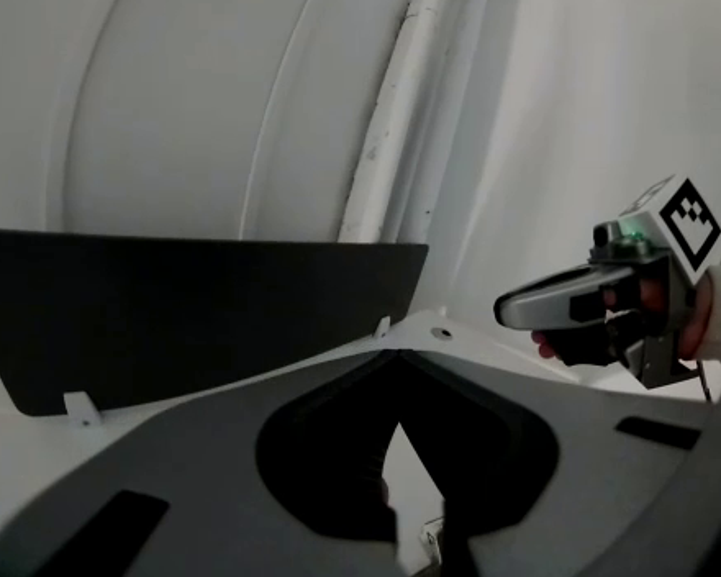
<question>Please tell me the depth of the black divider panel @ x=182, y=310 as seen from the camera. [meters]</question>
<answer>0.278 meters</answer>
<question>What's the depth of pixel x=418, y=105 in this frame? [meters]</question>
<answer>0.497 meters</answer>
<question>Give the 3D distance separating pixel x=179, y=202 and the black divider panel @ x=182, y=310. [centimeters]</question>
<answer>16.5 centimeters</answer>
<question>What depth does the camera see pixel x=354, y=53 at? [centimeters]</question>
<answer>36.2 centimeters</answer>
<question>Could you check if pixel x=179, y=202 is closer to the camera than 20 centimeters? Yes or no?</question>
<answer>no</answer>
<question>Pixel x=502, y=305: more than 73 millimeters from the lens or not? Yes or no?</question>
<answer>yes</answer>
